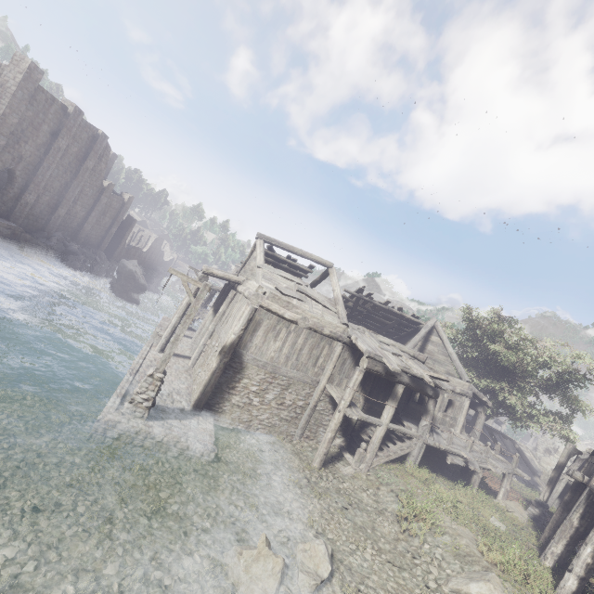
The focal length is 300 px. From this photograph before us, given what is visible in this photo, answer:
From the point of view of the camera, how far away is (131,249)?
168 feet

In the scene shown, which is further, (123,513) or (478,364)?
(478,364)

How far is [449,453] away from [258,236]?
1540 centimetres

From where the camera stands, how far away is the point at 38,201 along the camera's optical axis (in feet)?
96.1

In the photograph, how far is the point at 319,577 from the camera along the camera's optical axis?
22.6 feet

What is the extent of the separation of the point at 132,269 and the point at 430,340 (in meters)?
32.1

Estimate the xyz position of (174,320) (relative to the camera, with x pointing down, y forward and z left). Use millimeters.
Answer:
(1325, 16625, 6832)

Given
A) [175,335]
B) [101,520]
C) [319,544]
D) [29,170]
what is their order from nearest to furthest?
1. [101,520]
2. [319,544]
3. [175,335]
4. [29,170]

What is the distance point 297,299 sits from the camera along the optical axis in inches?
565

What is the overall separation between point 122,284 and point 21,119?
16676 mm

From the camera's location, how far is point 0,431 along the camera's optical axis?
25.9 ft

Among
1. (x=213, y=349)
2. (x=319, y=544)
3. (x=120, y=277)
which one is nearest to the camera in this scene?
(x=319, y=544)

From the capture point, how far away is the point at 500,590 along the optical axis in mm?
7695

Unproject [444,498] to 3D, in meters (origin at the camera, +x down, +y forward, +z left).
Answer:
(7.82, 11.51, -5.70)

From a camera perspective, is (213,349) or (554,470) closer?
(213,349)

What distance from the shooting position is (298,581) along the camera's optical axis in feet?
22.3

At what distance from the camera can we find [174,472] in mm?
9195

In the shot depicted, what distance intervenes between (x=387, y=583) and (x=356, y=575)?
32.4 inches

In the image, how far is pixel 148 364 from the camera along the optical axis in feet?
47.4

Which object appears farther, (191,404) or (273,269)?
(273,269)

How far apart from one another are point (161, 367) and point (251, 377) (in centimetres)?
414

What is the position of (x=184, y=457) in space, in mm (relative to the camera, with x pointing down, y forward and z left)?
(5471, 10148, 3853)

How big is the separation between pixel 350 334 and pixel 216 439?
7358 millimetres
